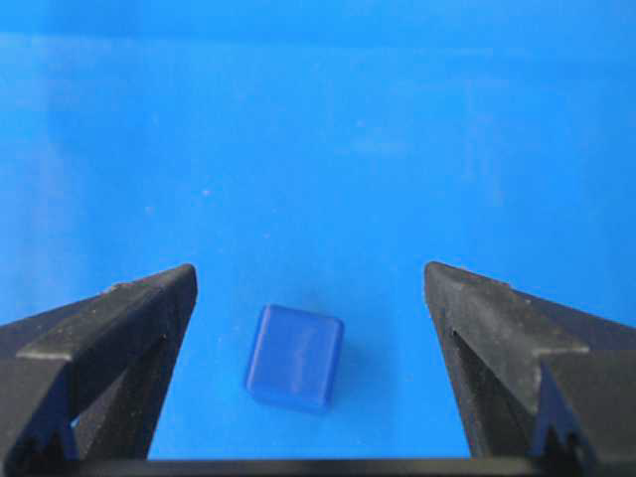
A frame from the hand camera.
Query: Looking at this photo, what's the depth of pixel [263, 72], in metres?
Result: ~0.375 m
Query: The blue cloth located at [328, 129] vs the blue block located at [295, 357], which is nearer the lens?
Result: the blue block
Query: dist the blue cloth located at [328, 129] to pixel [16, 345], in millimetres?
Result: ~286 mm
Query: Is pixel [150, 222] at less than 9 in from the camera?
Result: no
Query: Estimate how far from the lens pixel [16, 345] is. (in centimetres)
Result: ~9.4 cm
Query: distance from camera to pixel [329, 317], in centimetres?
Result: ~29.5 cm
